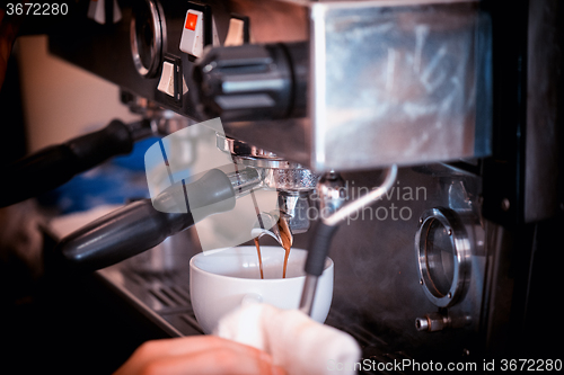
Query: How broad is the black portafilter handle seen at x=146, y=223 (centimetres)? Roughly is fine. Leave out the unit.
Result: 3
Query: Give me the range from the camera to the black portafilter handle seen at x=146, y=223. I need it in centimetres. Roughly is fine. Leave out the unit.
Result: 55
Query: Measure the circular metal fitting seen at x=442, y=256 for me, longest side. I need it in centimetres. Roughly is fine. Leave out the unit.
Result: 7
Query: Let me know the depth of the white ceramic cup. I need it in centimetres. Roughly is fine. Leave out the unit.
Result: 52
